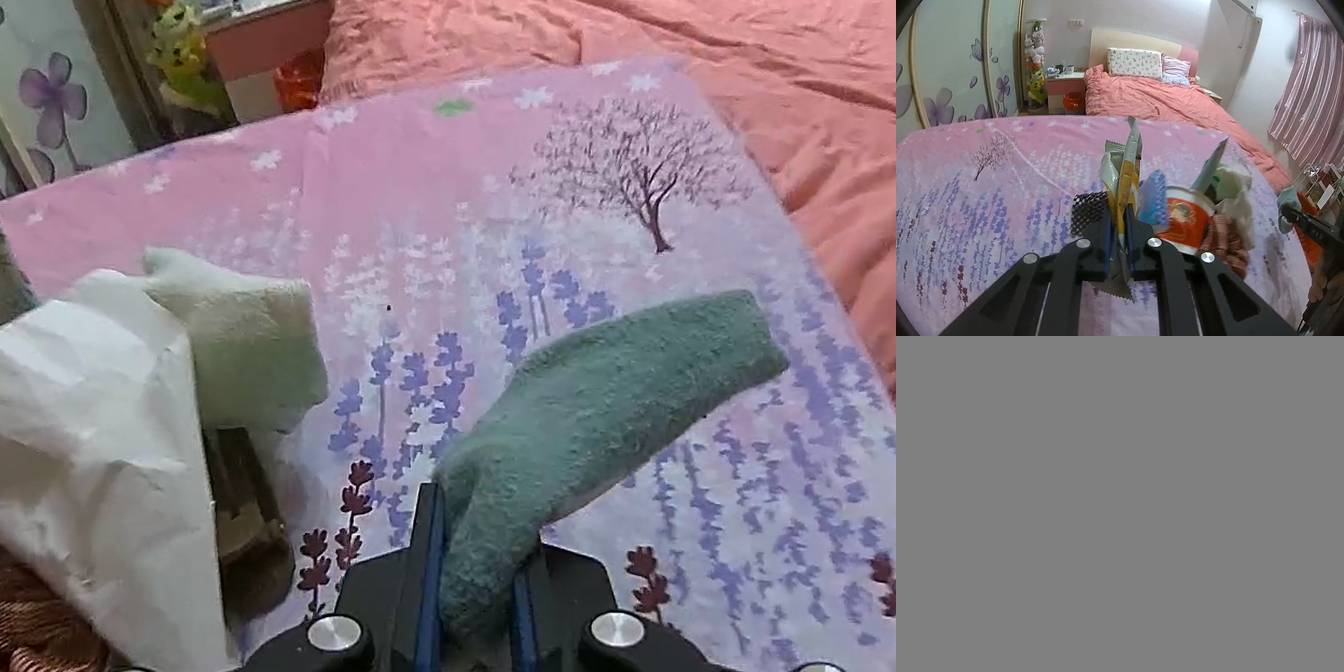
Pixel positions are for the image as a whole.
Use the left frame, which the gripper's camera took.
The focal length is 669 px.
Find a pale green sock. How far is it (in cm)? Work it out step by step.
Location: (242, 340)
Opposite edges: (223, 267), (256, 433)
Size in the image = sqrt((256 - 223)^2 + (433 - 267)^2) = 169 px
Physical size: about 4.9 cm
Distance from the camera = focal length * physical size / size in the image = 669 * 4.9 / 169 = 19.4 cm
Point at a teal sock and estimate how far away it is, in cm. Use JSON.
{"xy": [587, 415], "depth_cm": 11.3}
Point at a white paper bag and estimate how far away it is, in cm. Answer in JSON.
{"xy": [102, 437], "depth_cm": 14.8}
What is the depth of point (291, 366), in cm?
18.4
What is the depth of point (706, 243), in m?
0.253
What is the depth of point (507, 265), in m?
0.262
